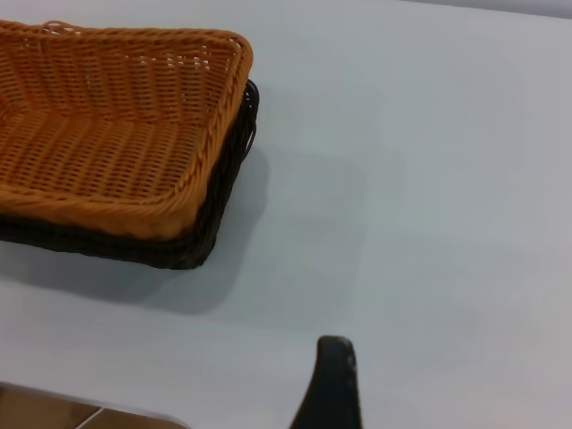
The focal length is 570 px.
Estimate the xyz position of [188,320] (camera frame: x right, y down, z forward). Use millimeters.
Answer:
(-88, 96, 512)

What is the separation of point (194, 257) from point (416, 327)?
20.4 centimetres

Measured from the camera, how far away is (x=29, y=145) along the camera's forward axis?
600 mm

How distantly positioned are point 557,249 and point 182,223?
35.0cm

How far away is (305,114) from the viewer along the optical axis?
640 millimetres

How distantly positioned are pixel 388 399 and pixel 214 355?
0.493 feet

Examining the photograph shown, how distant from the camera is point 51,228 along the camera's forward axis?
0.493m

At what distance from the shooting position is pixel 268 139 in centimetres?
62.2

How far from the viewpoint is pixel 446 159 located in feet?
1.977

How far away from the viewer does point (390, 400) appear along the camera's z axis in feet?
1.539

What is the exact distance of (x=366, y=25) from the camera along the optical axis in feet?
2.349

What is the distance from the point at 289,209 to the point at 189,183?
167 mm

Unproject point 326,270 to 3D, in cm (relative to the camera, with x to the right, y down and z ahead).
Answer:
(3.8, 5.3, 53.5)

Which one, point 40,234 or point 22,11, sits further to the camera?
point 22,11

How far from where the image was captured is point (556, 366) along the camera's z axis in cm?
48.2

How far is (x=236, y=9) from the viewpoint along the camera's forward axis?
0.741 metres

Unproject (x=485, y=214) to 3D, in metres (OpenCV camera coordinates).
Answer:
(0.195, 0.000, 0.565)

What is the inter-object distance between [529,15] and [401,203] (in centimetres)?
34.1

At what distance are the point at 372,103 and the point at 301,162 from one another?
0.377ft

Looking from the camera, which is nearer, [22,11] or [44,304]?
[44,304]
